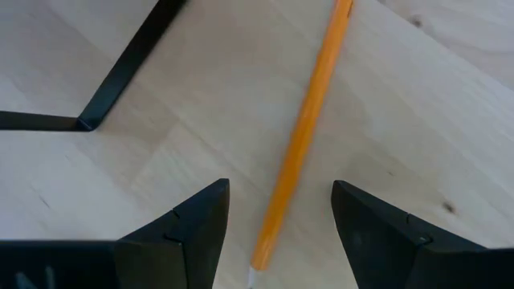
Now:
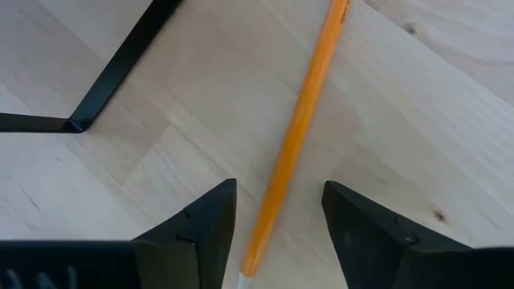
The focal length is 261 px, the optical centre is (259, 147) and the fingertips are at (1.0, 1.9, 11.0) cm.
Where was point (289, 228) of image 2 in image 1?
[298, 222]
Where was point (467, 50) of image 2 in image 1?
[472, 41]
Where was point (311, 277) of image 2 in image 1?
[323, 270]
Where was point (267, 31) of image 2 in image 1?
[274, 28]
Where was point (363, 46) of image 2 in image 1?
[369, 39]
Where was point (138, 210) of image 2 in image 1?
[147, 206]
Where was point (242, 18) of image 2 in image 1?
[248, 16]
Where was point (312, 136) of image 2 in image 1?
[321, 129]
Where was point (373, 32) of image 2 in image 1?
[380, 25]
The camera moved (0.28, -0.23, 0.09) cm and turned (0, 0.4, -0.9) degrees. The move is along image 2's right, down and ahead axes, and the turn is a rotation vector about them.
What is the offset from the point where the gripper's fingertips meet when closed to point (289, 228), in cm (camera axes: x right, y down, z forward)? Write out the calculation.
In image 1: (298, 222)
Lens distortion: small
Corrected for the turn = (298, 222) rotated by (0, -0.4, 0.9) degrees = (295, 223)
Disparity in x = 295 − 289 = 6 px, too small to triangulate
Depth by eye ≈ 11.0 cm
Right of the camera = (x − centre x) × depth / focal length = (289 − 259) × 11.0 / 261 = 1.3 cm
Down from the camera = (y − centre y) × depth / focal length = (228 − 147) × 11.0 / 261 = 3.4 cm
From the fingertips = (right, down, depth) − fingertips = (1.3, 3.4, 11.0) − (1.0, 1.9, 11.0) = (0.3, 1.5, 0.0) cm
Would closing now pinch that exact spot? maybe
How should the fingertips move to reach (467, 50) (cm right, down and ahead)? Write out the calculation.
In image 1: (472, 41)
Lens distortion: small
Corrected for the turn = (472, 41) rotated by (0, -0.4, 0.9) degrees = (471, 45)
Disparity in y = 45 − 50 = -5 px, too small to triangulate
Depth by eye ≈ 9.8 cm
Right of the camera = (x − centre x) × depth / focal length = (467 − 259) × 9.8 / 261 = 7.8 cm
Down from the camera = (y − centre y) × depth / focal length = (50 − 147) × 9.8 / 261 = -3.6 cm
From the fingertips = (right, down, depth) − fingertips = (7.8, -3.6, 9.8) − (1.0, 1.9, 11.0) = (6.8, -5.5, -1.2) cm
Would closing now pinch that exact spot? no
